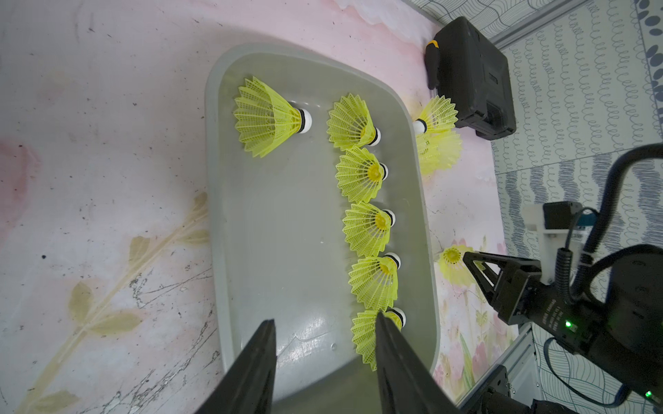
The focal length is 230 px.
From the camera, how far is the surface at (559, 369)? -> 23.2 inches
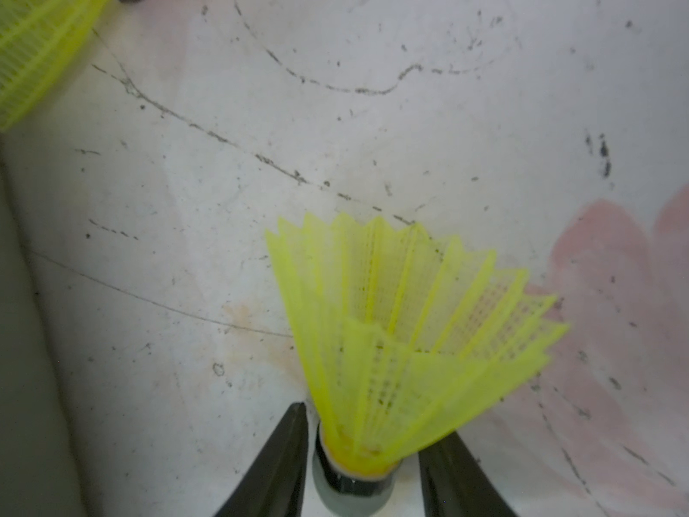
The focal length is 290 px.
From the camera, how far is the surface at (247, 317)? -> 4.2 inches
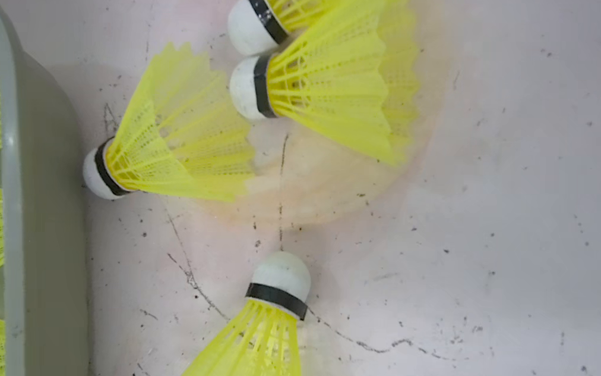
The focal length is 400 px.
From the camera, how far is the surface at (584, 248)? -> 6.6 inches
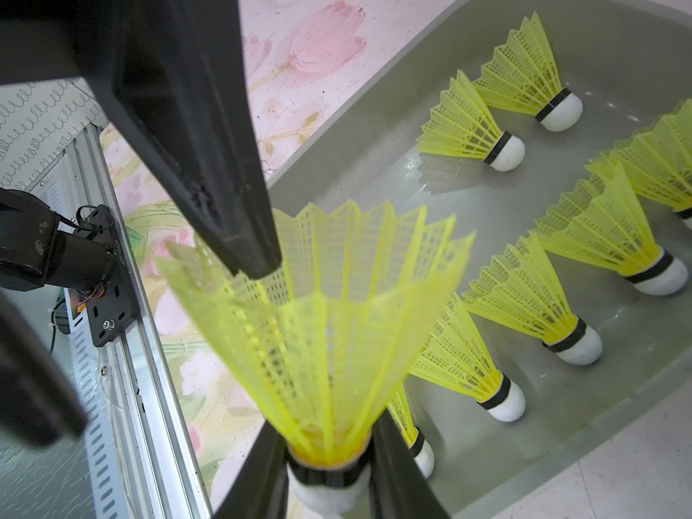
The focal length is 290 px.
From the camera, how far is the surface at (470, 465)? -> 7.6 inches
